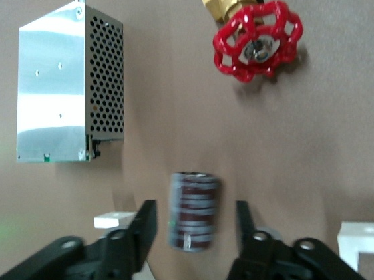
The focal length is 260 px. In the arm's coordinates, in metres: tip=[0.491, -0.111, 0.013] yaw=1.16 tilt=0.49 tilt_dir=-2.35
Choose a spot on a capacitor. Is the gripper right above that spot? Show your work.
Capacitor: at (193, 210)
Where the gripper would land: (195, 222)
Error right in the picture ~ 0.000 m
Error up in the picture ~ 0.008 m
Picture right, in the arm's axes = (cos(yaw), sin(yaw)) = (cos(1.16), sin(1.16)) = (0.399, 0.917)
Picture up, in the arm's axes = (-sin(yaw), cos(yaw)) = (-0.917, 0.399)
Move = error right * picture right + error up * picture up = 0.000 * (0.399, 0.917) + 0.008 * (-0.917, 0.399) = (-0.007, 0.003) m
Goal = tip + move = (0.491, -0.111) + (-0.007, 0.003) = (0.484, -0.108) m
Length of the move = sqrt((-0.007)**2 + 0.003**2) = 0.008 m
Lined up (within 0.02 m)? 0.008 < 0.02, so yes
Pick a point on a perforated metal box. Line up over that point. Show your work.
Perforated metal box: at (69, 82)
Where the gripper would land: (195, 222)
Error right in the picture ~ -0.103 m
Error up in the picture ~ 0.100 m
Picture right, in the arm's axes = (cos(yaw), sin(yaw)) = (cos(1.16), sin(1.16)) = (0.399, 0.917)
Picture up, in the arm's axes = (-sin(yaw), cos(yaw)) = (-0.917, 0.399)
Move = error right * picture right + error up * picture up = -0.103 * (0.399, 0.917) + 0.100 * (-0.917, 0.399) = (-0.133, -0.055) m
Goal = tip + move = (0.491, -0.111) + (-0.133, -0.055) = (0.358, -0.166) m
Length of the move = sqrt((-0.133)**2 + (-0.055)**2) = 0.144 m
Lined up before the move (within 0.02 m)? 0.144 >= 0.02, so no
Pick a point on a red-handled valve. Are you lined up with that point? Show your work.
Red-handled valve: at (256, 38)
Where the gripper would land: (195, 222)
Error right in the picture ~ 0.052 m
Error up in the picture ~ 0.101 m
Picture right, in the arm's axes = (cos(yaw), sin(yaw)) = (cos(1.16), sin(1.16)) = (0.399, 0.917)
Picture up, in the arm's axes = (-sin(yaw), cos(yaw)) = (-0.917, 0.399)
Move = error right * picture right + error up * picture up = 0.052 * (0.399, 0.917) + 0.101 * (-0.917, 0.399) = (-0.072, 0.088) m
Goal = tip + move = (0.491, -0.111) + (-0.072, 0.088) = (0.419, -0.023) m
Length of the move = sqrt((-0.072)**2 + 0.088**2) = 0.114 m
Lined up (within 0.02 m)? 0.114 >= 0.02, so no
